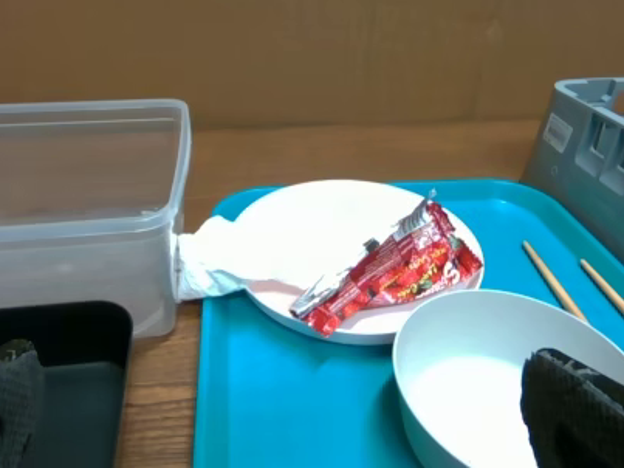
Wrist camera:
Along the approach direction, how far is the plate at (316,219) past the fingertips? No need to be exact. 0.30 meters
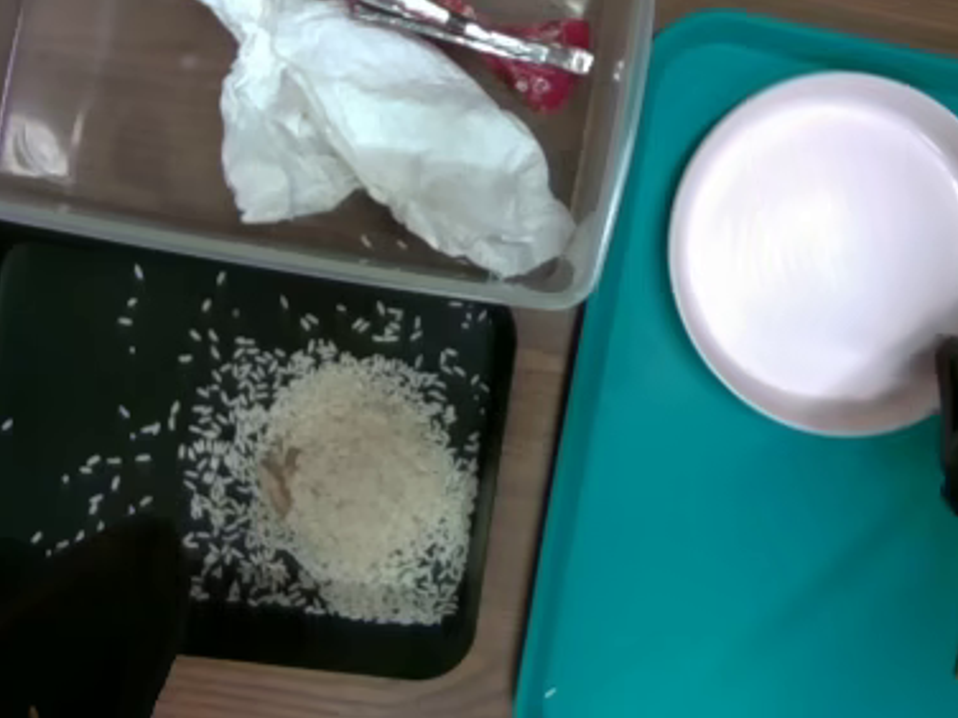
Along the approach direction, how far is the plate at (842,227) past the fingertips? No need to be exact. 0.34 meters
